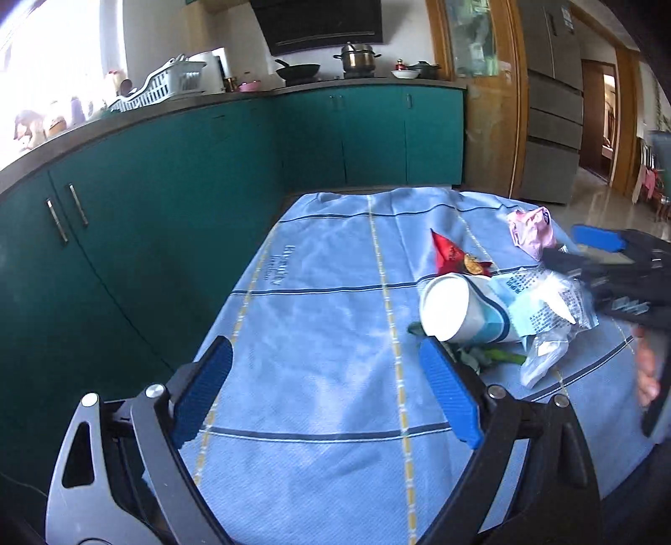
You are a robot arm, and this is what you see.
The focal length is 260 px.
The blue striped tablecloth at (319, 302) lies at roughly 277 mm from the camera.
The camera depth at the crumpled pink wrapper at (531, 233) is 265 mm.
The straight-line distance between the surface at (235, 331) and the crumpled pink wrapper at (531, 233) is 389 mm.
Measured in 3D, the distance from the surface at (509, 357) to the paper cup at (455, 308) is 87 mm.
distance from the red snack wrapper at (451, 256) to the blue striped tablecloth at (319, 302) is roughly 150 mm
The depth gap between the red snack wrapper at (451, 256) and the farther surface at (446, 162) is 1291 mm.
